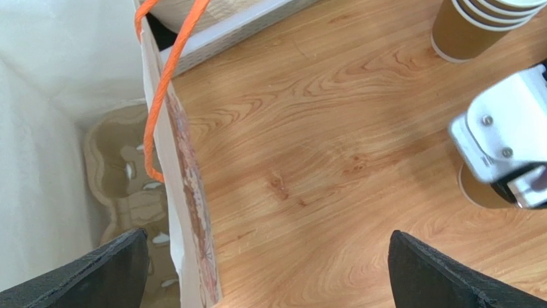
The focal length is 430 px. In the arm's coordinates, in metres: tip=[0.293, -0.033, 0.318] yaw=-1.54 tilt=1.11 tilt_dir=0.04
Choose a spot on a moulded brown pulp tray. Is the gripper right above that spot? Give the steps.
Moulded brown pulp tray: at (128, 195)
Spot straight below the gripper: (273, 277)
Gap right in the picture: about -0.149 m
Gap up in the picture: about 0.079 m
Picture right, in the arm's axes = (cos(yaw), sin(yaw)) = (cos(-1.54), sin(-1.54)) = (0.031, -1.000)
Picture up, in the arm's axes = (-sin(yaw), cos(yaw)) = (1.000, 0.031)
Move = gap right * picture right + gap up * picture up = -0.149 * (0.031, -1.000) + 0.079 * (1.000, 0.031) = (0.074, 0.151) m
New position = tip + move = (0.293, -0.033) + (0.074, 0.151) = (0.367, 0.118) m
Distance to move = sqrt(0.074^2 + 0.151^2) = 0.168 m
Lined up (within 0.02 m)? 0.168 >= 0.02, so no
